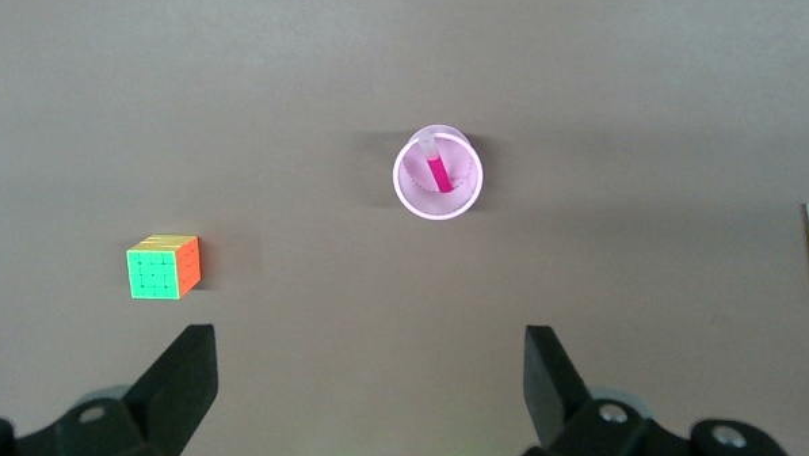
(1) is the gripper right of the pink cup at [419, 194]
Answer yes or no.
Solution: no
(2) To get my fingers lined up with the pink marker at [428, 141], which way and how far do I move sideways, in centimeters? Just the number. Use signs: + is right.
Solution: +3.4
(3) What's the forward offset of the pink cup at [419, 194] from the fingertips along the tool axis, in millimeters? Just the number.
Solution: 424
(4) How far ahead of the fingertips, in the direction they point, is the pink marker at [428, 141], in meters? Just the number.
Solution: 0.351
